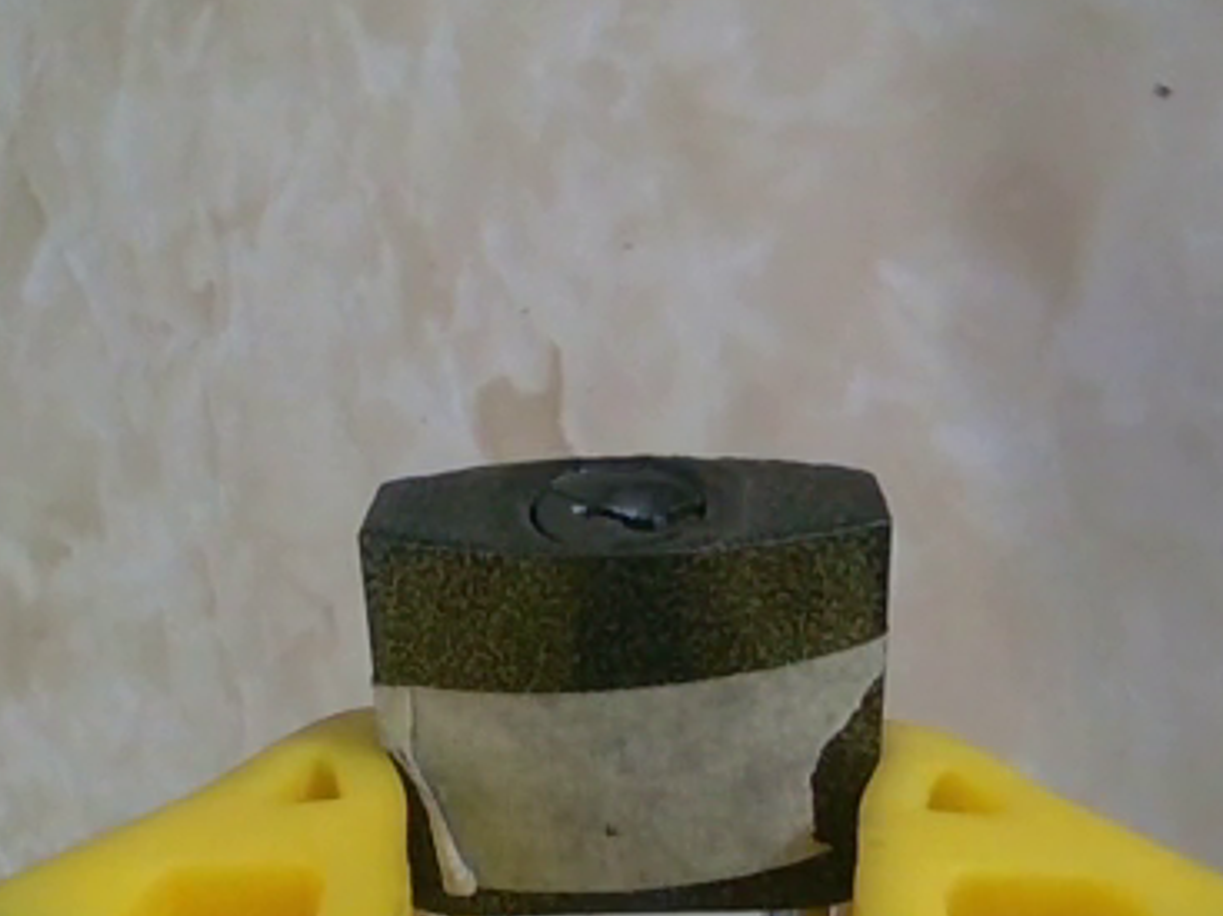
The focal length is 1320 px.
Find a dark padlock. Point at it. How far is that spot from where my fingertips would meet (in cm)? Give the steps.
Where the fingertips would meet: at (635, 808), depth ≈ 9.4 cm
Dark padlock: at (628, 651), depth ≈ 7.6 cm
Forward = object depth − fingertip depth = 7.6 − 9.4 = -1.8 cm
Right of the fingertips ≈ -0.1 cm
Down from the fingertips ≈ -1.6 cm
Straight-line distance = √(forward² + right² + down²) = √((-1.8)² + (-0.1)² + (-1.6)²) = 2.4 cm
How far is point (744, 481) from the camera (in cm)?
8.2
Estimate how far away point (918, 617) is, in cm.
23.0
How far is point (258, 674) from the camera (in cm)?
33.2
